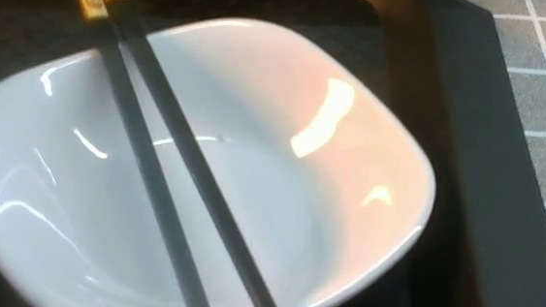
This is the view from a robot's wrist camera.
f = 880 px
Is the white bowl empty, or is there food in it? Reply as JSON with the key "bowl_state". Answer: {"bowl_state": "empty"}
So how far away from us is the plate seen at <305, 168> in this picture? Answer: 289 millimetres
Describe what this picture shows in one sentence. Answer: A shiny white bowl with rounded corners sits on a dark surface, with a pair of dark chopsticks lying across it and a grey surface with pale lines at the top right.
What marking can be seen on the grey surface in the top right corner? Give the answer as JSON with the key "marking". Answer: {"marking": "pale crossing lines forming a grid"}
